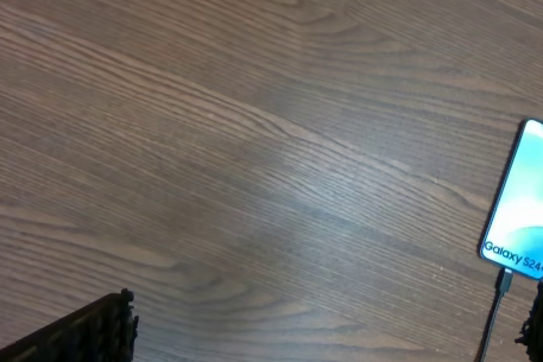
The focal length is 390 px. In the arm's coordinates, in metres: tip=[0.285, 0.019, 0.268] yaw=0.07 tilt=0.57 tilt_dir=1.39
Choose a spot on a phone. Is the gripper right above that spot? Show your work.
Phone: pixel (535, 195)
Spot straight below the gripper: (273, 240)
Offset right in the image ~ 0.268 m
Offset up in the image ~ 0.047 m
Image right, in the arm's axes = (cos(yaw), sin(yaw)) = (cos(0.07), sin(0.07)) = (0.998, 0.070)
Image up, in the arm's axes = (-sin(yaw), cos(yaw)) = (-0.070, 0.998)
Move = offset right * image right + offset up * image up = 0.268 * (0.998, 0.070) + 0.047 * (-0.070, 0.998) = (0.264, 0.066) m
Goal = tip + move = (0.285, 0.019) + (0.264, 0.066) = (0.549, 0.085) m
Length of the move = sqrt(0.264**2 + 0.066**2) = 0.272 m
Lined up (within 0.02 m)? 0.272 >= 0.02, so no
